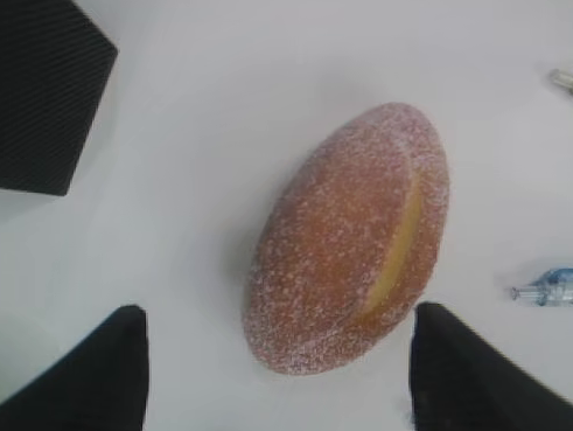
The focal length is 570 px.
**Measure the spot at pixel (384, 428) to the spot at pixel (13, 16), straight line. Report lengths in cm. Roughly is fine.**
approximately 21 cm

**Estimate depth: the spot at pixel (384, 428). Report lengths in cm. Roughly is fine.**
approximately 25 cm

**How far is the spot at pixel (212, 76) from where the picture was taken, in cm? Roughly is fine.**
approximately 25 cm

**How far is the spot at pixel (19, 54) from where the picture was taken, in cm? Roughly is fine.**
approximately 17 cm

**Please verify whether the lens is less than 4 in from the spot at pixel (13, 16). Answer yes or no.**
no

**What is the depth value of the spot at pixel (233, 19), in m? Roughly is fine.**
approximately 0.25 m

